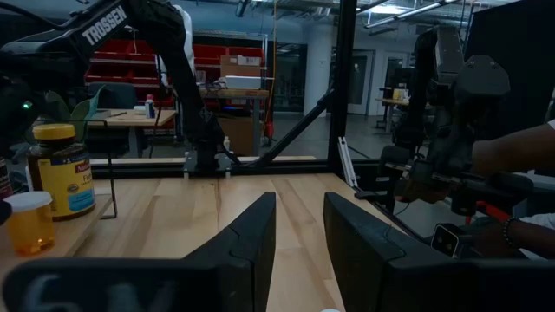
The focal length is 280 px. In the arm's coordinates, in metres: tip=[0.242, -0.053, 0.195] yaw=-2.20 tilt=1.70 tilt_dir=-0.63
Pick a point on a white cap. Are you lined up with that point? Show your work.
White cap: at (29, 200)
Where the gripper would land if lowered straight down: below the picture
Offset right in the picture: about -0.308 m
Offset up in the picture: about 0.215 m
Picture right, in the arm's axes = (cos(yaw), sin(yaw)) = (cos(-2.20), sin(-2.20)) = (-0.589, -0.808)
Picture up, in the arm's axes = (-sin(yaw), cos(yaw)) = (0.808, -0.589)
Move = offset right * picture right + offset up * picture up = -0.308 * (-0.589, -0.808) + 0.215 * (0.808, -0.589) = (0.355, 0.122) m
Goal = tip + move = (0.242, -0.053) + (0.355, 0.122) = (0.597, 0.069) m
Distance to move = sqrt(0.355^2 + 0.122^2) = 0.375 m
Lined up (within 0.02 m)? 0.375 >= 0.02, so no
